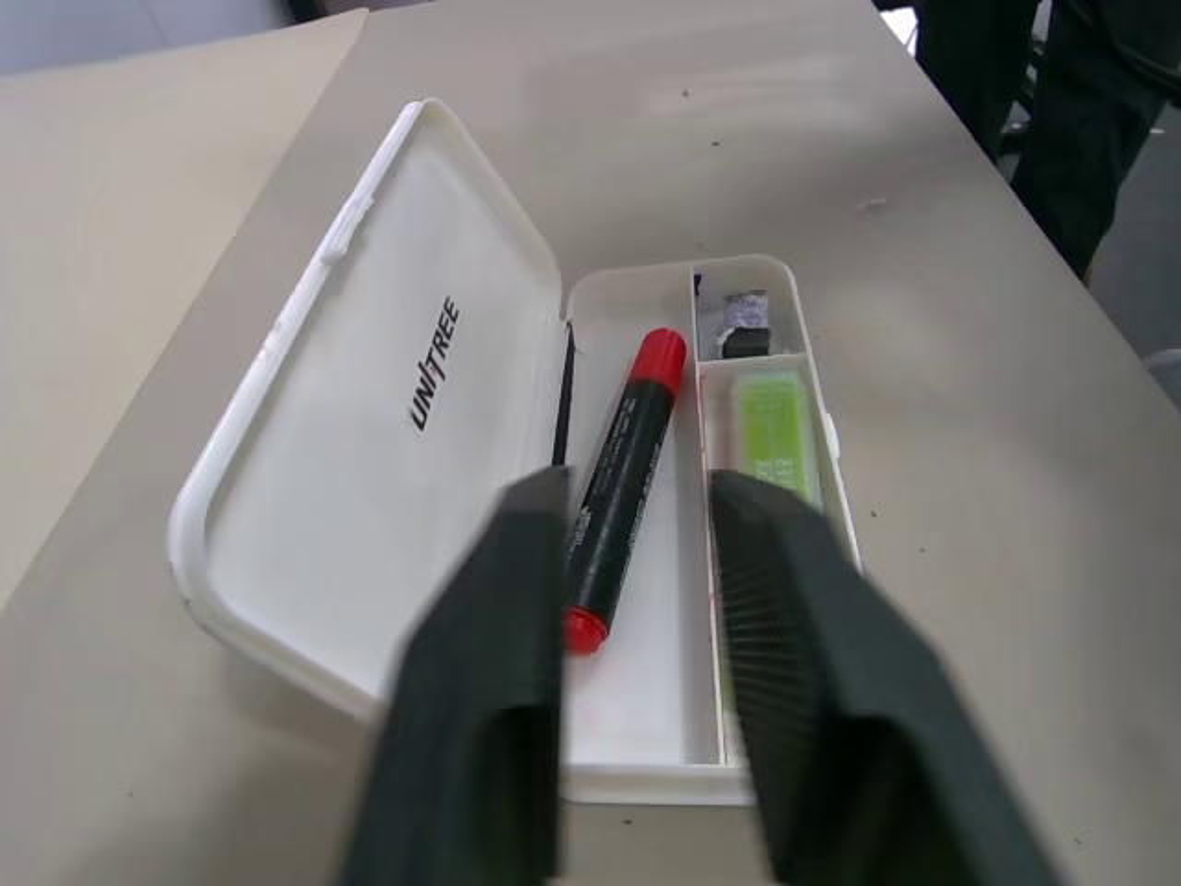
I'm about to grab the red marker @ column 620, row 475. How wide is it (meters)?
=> The red marker @ column 620, row 475: about 0.018 meters.
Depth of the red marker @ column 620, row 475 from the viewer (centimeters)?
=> It's about 22.4 centimeters away.
